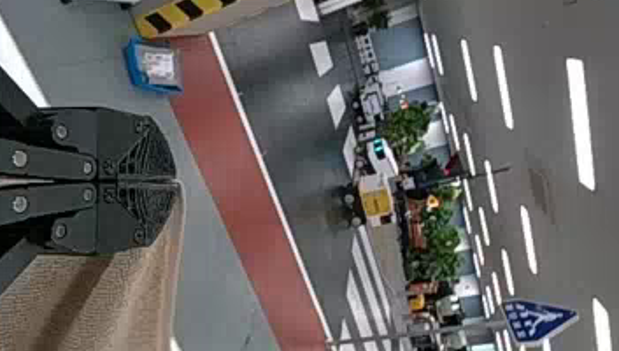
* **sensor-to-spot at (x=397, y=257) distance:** 9.80m.
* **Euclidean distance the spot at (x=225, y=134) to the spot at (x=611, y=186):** 3.33m.
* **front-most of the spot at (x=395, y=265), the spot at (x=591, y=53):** The spot at (x=591, y=53).
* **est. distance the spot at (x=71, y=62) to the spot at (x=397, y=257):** 9.27m.
